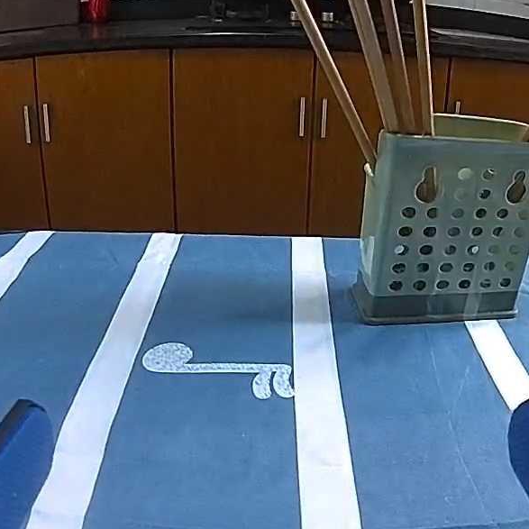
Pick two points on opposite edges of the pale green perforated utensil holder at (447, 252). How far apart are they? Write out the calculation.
True span ≈ 15.0 cm
Edge pixels: (445, 320), (467, 116)
Span in pixels = √((467 - 445)² + (320 - 116)²) = 205 px
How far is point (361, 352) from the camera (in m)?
0.358
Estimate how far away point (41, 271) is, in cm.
43.2
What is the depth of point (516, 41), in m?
1.714
